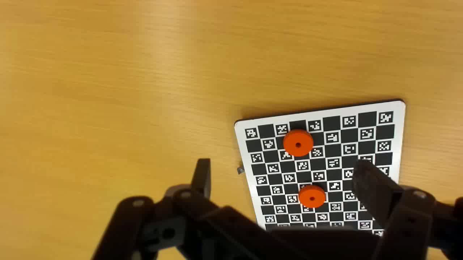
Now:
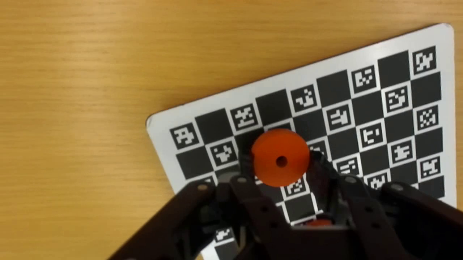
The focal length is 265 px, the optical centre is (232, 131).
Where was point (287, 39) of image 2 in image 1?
[311, 95]
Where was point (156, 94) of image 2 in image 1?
[240, 109]
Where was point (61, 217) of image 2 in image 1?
[184, 155]
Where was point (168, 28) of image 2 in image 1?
[252, 82]
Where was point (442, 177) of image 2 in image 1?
[389, 177]
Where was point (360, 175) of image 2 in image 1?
[340, 167]
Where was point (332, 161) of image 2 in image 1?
[325, 157]
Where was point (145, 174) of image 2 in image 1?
[227, 144]
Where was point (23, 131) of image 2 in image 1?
[175, 115]
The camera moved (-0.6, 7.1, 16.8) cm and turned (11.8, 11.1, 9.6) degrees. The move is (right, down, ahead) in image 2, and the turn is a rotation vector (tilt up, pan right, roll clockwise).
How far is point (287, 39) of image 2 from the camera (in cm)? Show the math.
Match in image 1: (311, 95)
Lens distortion: small
Without the rotation = (311, 95) rotated by (-11.8, -11.1, -9.6) degrees = (255, 142)
Shift in y = 142 − 39 = 103 px
Pixels from centre = 142 − 131 = 11 px
Depth = (focal length × move down − pixels from centre × move ahead) ÷ shift = (265 × 7.1 − 11 × 16.8) ÷ 103 = (1881.5 − 184.8) ÷ 103 = 1696.7 ÷ 103 = 16.5 cm
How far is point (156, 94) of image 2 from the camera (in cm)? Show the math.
Match in image 1: (240, 109)
Lens distortion: small
Without the rotation = (240, 109) rotated by (-11.8, -11.1, -9.6) degrees = (189, 167)
Shift in y = 167 − 94 = 73 px
Pixels from centre = 167 − 131 = 36 px
Depth = (focal length × move down − pixels from centre × move ahead) ÷ shift = (265 × 7.1 − 36 × 16.8) ÷ 73 = (1881.5 − 604.8) ÷ 73 = 1276.7 ÷ 73 = 17.5 cm
